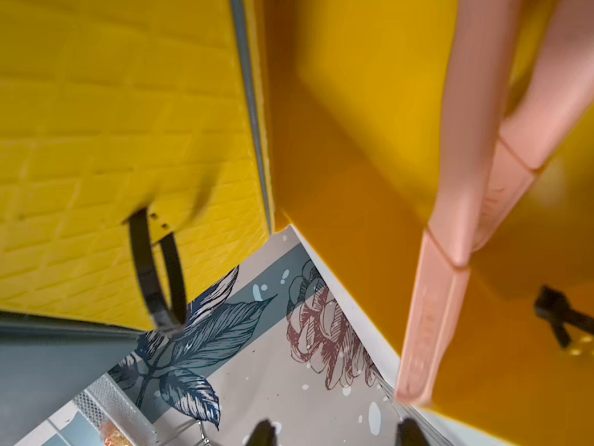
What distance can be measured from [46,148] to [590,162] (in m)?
0.126

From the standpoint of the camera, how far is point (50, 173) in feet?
0.232

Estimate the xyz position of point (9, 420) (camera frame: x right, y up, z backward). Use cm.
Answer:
(-10.4, -6.7, -14.9)

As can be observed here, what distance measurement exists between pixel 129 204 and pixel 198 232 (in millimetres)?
39

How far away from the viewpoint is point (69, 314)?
4.77 inches

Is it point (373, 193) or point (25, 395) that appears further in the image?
point (373, 193)

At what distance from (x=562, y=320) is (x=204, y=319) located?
576 mm

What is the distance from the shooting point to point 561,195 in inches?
4.42

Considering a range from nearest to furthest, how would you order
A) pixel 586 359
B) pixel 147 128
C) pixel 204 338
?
pixel 147 128, pixel 586 359, pixel 204 338

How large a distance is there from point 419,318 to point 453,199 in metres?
0.037

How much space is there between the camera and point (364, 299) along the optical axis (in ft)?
0.556

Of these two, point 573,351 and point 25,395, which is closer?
point 573,351

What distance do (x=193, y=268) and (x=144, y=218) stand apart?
0.200 ft

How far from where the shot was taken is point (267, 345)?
65.6 cm

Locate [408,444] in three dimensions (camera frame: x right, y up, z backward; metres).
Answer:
(0.025, -0.045, -0.082)

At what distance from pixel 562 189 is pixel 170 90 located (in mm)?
112

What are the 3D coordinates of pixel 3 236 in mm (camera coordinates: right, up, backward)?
(-54, -2, -76)

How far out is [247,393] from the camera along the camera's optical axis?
656mm

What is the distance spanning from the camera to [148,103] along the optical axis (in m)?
0.071

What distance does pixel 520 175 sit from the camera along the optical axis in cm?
10.2

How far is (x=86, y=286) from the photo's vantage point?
0.113 m

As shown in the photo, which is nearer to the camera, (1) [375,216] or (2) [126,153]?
(2) [126,153]

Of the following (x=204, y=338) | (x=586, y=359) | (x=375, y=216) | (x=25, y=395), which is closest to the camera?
(x=586, y=359)
